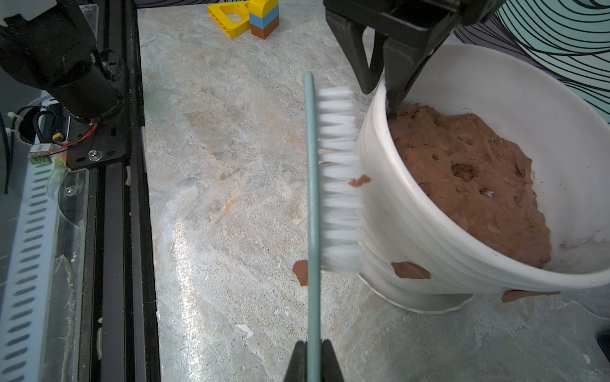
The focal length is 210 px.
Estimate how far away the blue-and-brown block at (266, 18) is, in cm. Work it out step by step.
Real size ≈ 5.7 cm
Edge pixels: (249, 19), (278, 18)
Size in the image = sqrt((278 - 249)^2 + (19 - 18)^2) = 29 px
Distance = focal length * real size / size in the image = 210 * 5.7 / 29 = 41.3 cm
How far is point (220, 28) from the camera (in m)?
0.413
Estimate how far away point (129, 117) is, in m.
0.320
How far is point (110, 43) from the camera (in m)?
0.380
